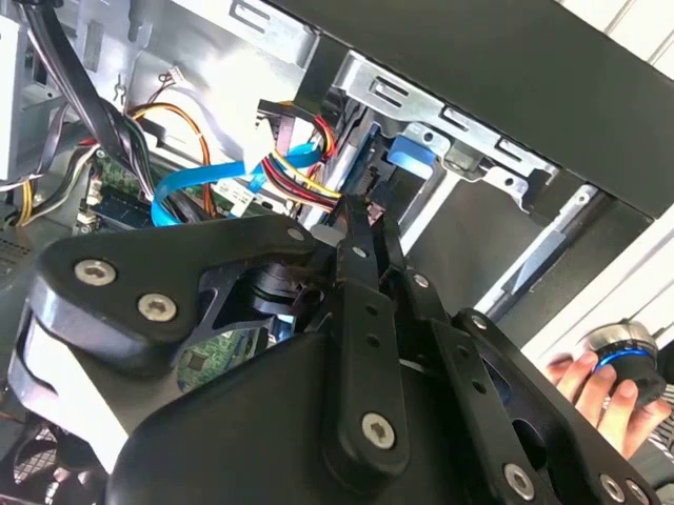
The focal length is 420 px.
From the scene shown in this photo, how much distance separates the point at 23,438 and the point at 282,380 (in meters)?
0.384

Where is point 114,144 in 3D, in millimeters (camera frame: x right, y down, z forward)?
(-113, -54, 212)

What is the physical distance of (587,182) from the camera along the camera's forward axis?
0.465 ft

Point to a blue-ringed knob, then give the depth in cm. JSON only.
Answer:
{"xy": [623, 354], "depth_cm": 37.6}

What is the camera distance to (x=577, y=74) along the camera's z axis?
0.398 ft

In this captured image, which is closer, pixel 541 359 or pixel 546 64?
pixel 546 64

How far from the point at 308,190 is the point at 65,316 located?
0.356 feet

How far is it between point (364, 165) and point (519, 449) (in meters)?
0.117

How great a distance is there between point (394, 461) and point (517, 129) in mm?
110

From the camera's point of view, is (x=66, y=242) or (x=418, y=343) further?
(x=418, y=343)

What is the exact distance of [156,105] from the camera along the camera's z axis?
0.921ft

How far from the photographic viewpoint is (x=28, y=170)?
0.738 ft

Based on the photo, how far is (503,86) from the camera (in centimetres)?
12.4

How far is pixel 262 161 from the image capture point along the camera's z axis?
6.39 inches

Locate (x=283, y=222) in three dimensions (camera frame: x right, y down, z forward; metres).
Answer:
(-0.014, -0.008, 0.114)

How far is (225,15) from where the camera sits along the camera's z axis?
0.121 metres

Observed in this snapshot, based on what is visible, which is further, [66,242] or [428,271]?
[428,271]

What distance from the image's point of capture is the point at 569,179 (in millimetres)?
143
